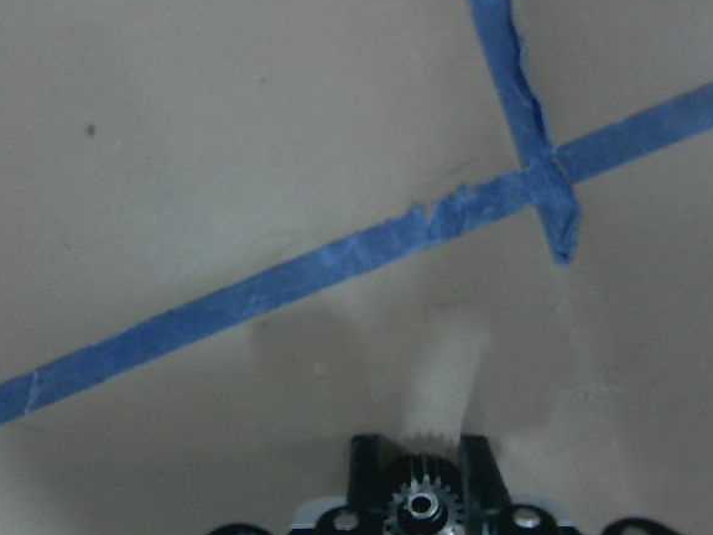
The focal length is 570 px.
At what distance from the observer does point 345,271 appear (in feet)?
0.462

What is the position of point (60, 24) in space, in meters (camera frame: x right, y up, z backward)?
(-0.064, 0.053, -0.127)

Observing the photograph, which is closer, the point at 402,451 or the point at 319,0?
the point at 319,0

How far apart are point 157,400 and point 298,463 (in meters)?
0.041

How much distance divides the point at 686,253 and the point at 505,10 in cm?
7.4

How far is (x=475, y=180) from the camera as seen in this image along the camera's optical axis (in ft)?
0.443

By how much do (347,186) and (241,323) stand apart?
0.142 feet

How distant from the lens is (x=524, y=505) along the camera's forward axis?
115 millimetres

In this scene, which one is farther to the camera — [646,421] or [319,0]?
[646,421]

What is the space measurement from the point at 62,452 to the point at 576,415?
0.137m

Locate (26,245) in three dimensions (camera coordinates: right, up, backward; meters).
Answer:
(-0.079, 0.005, -0.140)

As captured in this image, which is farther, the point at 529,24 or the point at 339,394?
the point at 339,394

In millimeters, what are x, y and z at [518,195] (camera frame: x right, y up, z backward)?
(39, 17, -136)

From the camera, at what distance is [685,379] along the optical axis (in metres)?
0.149

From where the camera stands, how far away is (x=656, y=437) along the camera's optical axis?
153 millimetres

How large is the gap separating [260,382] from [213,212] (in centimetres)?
4.5

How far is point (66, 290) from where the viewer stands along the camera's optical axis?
14.2cm

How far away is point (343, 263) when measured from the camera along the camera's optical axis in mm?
140

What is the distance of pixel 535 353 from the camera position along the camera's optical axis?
0.481 feet

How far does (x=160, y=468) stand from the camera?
155 mm

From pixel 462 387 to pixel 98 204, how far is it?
100 mm
